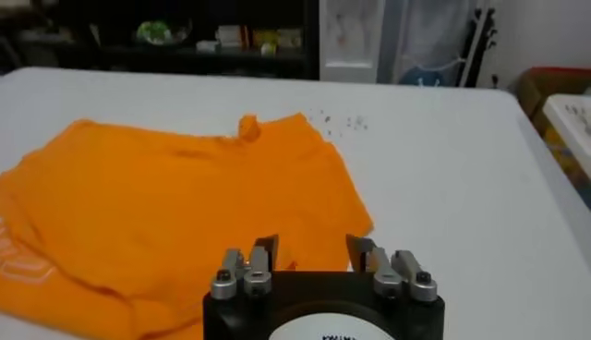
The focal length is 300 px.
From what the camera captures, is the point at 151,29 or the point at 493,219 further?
the point at 151,29

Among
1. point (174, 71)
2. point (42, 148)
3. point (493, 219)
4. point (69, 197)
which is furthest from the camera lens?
point (174, 71)

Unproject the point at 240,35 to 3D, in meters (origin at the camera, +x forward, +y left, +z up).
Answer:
(1.843, 0.359, 0.829)

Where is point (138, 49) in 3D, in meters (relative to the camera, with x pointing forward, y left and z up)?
(1.868, 1.003, 0.757)

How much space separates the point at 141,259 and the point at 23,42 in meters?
2.70

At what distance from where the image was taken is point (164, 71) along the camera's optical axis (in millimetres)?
2177

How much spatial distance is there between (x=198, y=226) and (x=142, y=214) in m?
0.08

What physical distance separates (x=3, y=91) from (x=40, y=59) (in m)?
2.21

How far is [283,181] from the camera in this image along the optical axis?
0.42 metres

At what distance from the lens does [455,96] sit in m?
0.58

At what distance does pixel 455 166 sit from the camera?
1.417 feet

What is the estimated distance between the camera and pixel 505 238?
0.34 meters

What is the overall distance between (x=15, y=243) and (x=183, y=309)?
0.25m

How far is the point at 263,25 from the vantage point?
1877 mm

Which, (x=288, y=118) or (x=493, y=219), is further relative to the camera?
(x=288, y=118)

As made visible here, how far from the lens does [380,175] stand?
42.7 centimetres

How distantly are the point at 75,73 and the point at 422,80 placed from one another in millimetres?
1533

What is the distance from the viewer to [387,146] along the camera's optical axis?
47.6 cm

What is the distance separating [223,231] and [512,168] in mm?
403

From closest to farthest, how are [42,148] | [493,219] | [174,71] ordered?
[493,219] < [42,148] < [174,71]

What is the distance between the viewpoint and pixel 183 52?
1816mm

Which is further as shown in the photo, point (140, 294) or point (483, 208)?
point (483, 208)

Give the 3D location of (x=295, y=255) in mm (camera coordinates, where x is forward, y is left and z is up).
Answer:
(333, 4, -93)
